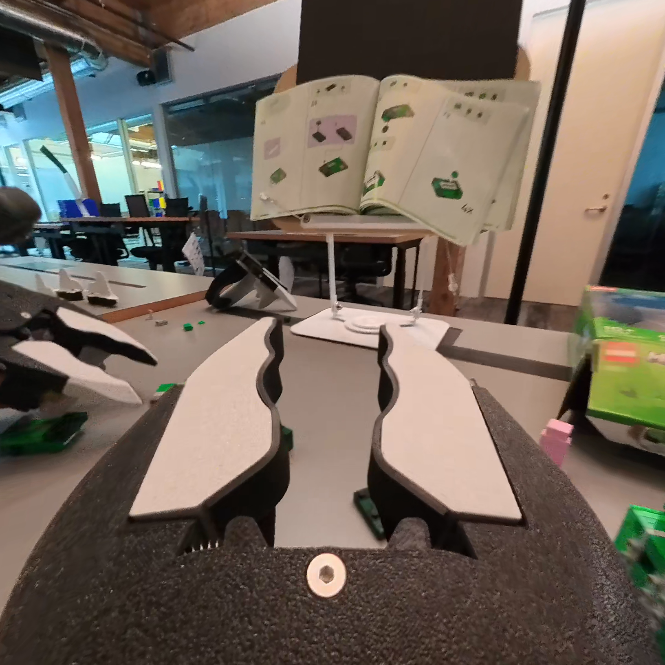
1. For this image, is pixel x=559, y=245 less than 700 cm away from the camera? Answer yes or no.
Yes
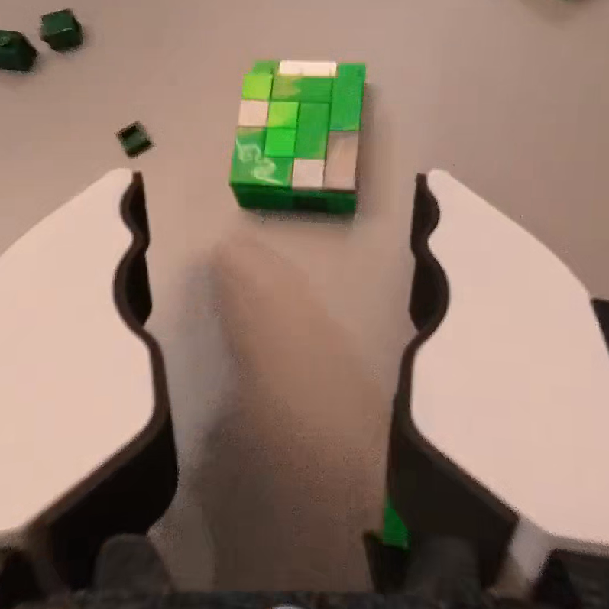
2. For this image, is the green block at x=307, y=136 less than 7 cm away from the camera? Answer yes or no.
No
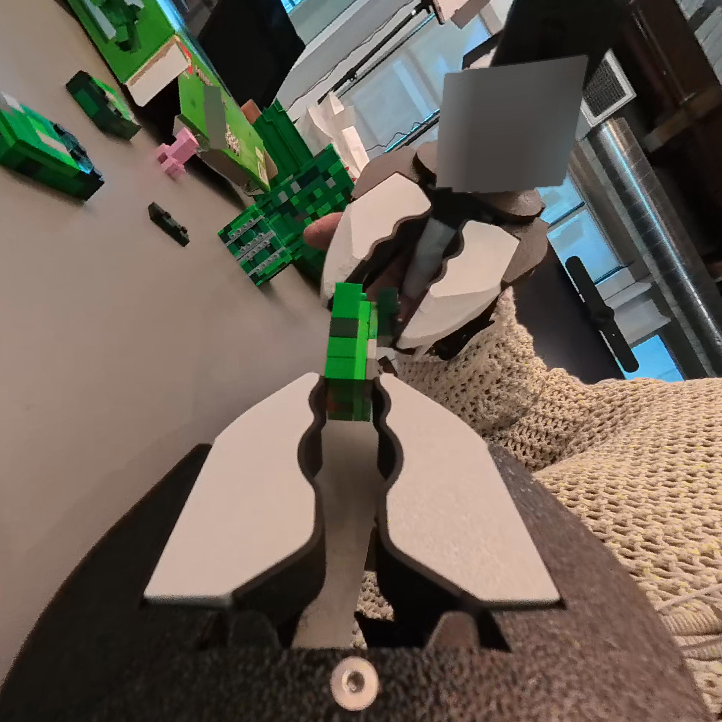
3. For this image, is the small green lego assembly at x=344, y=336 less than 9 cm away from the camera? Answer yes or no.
No
